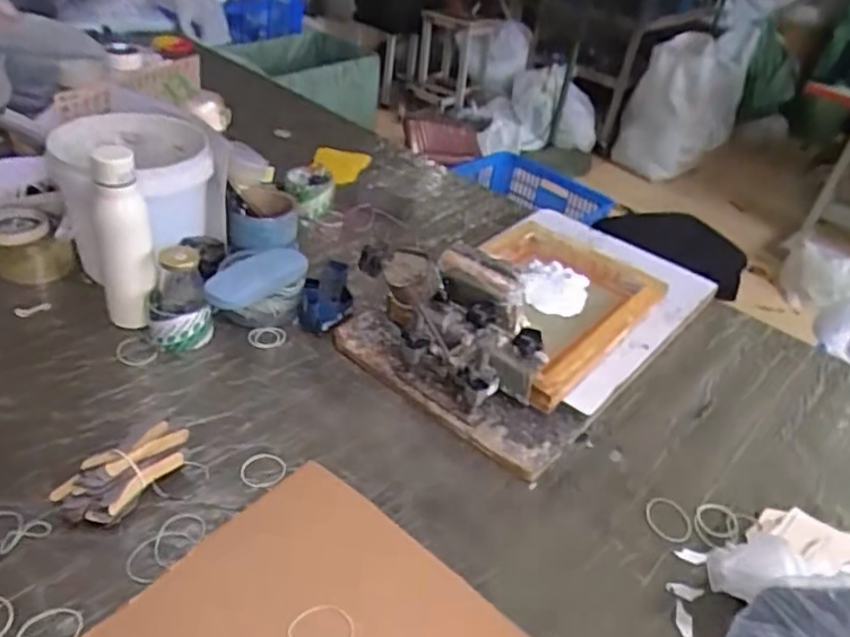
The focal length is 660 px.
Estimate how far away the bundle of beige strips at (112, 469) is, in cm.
67.7
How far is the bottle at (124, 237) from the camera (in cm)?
84.0
